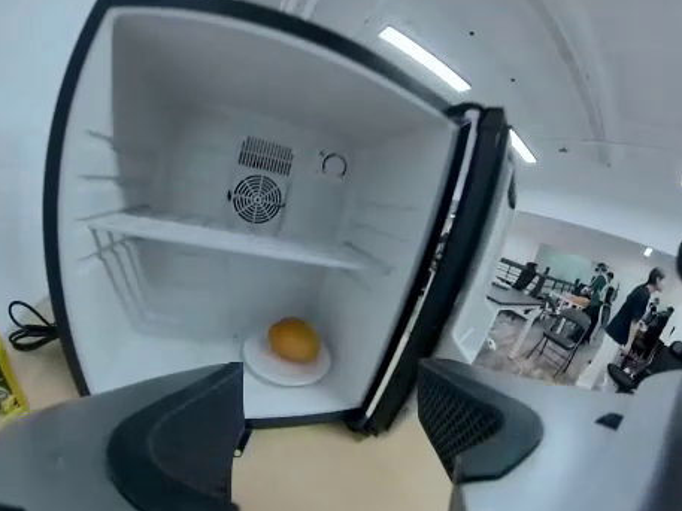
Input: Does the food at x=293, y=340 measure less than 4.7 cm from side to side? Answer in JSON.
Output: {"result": false}
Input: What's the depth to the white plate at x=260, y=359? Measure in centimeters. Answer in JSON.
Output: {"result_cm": 34.2}
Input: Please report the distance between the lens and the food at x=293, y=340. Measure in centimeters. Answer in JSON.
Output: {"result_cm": 35.2}
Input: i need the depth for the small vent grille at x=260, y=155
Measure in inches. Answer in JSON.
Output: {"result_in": 13.1}
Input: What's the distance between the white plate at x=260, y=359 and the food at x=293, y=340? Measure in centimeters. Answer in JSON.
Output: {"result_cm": 6.5}
